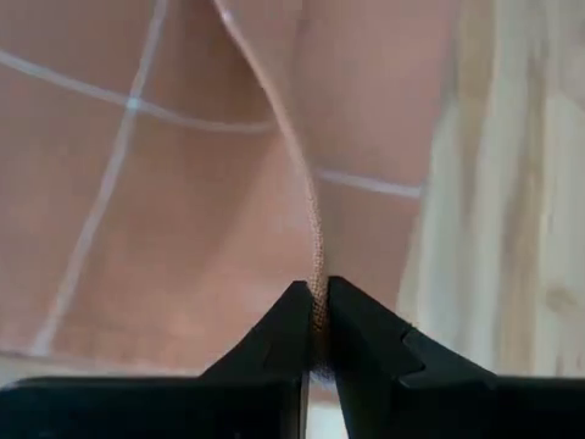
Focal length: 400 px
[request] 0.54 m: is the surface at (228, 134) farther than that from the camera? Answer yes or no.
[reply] no
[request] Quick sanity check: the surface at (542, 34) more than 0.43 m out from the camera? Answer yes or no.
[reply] no
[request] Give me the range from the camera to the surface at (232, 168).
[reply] approx. 0.257 m
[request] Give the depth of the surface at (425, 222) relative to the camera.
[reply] approx. 0.280 m
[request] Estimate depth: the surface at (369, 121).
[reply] approx. 0.279 m
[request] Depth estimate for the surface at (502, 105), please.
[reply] approx. 0.296 m
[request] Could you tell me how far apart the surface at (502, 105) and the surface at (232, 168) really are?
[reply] approx. 0.207 m
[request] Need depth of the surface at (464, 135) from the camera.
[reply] approx. 0.289 m
